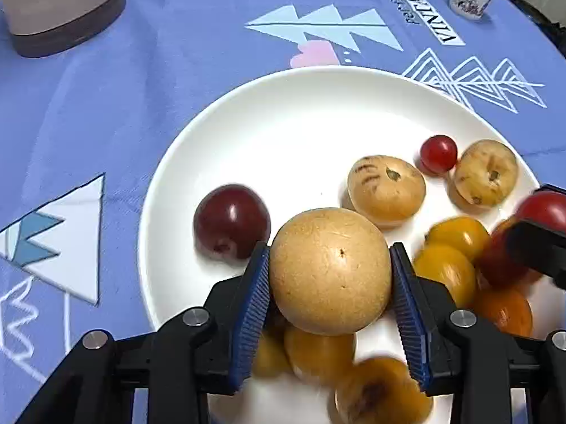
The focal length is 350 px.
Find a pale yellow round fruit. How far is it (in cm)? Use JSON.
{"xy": [330, 267], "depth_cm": 9.9}
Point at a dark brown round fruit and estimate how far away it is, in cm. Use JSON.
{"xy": [233, 216], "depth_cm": 16.0}
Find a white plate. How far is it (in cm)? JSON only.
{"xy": [289, 134], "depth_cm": 23.8}
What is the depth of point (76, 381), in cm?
4.8
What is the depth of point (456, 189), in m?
0.229
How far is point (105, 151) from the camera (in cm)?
21.6
